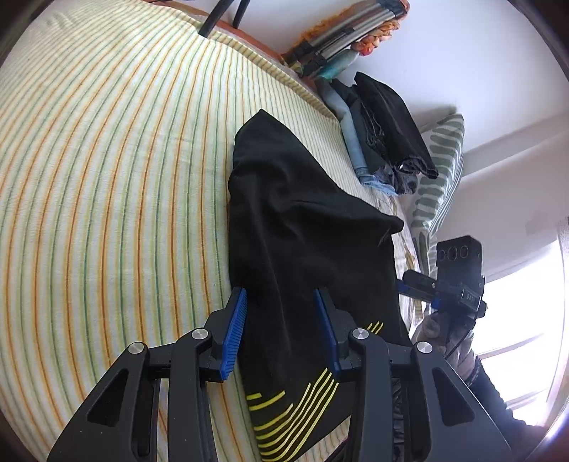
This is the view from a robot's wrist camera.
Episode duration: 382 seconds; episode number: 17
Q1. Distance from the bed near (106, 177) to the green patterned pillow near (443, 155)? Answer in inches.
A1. 36.1 inches.

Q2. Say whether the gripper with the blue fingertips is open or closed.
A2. Open

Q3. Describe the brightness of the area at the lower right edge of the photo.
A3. Very bright, nearly washed out

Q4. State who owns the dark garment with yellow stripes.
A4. The photo doesn't show who owns that garment, so I can't tell.

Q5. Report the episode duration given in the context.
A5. The episode duration is 382 seconds.

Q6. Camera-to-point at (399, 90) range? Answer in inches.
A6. 19.5 inches.

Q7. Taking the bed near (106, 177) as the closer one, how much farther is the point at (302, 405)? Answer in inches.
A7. 1.1 inches.

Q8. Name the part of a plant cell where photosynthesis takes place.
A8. The chloroplast

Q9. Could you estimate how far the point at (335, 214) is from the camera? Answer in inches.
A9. 6.5 inches.

